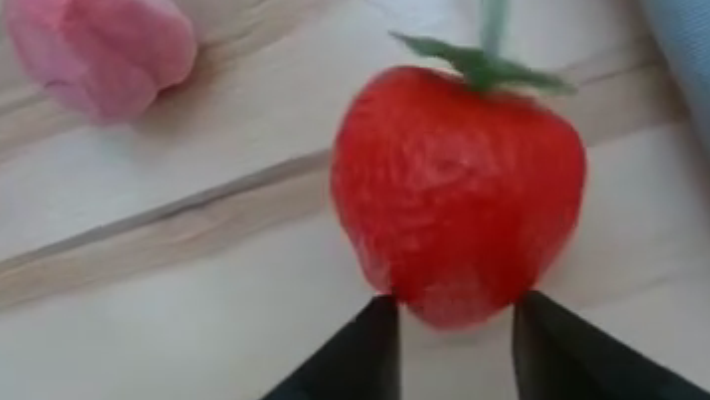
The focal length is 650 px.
Input: How far into the scene is the spot at x=191, y=94, counting from the camera?
Output: Approx. 127 millimetres.
Input: Is the spot at x=323, y=44 less than 200 millimetres away from where the picture was taken? Yes or no?
Output: Yes.
Input: Work out which of the spot at x=615, y=168 and the spot at x=466, y=134 is closer to the camera.
Output: The spot at x=466, y=134.
Input: Farther one, the spot at x=426, y=315 or the spot at x=130, y=363?
Output: The spot at x=130, y=363.
